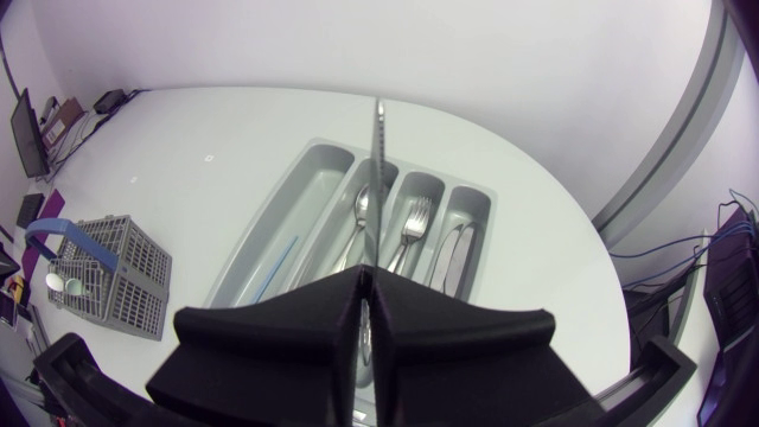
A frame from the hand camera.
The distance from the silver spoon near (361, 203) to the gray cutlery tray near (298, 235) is 10.0 cm.
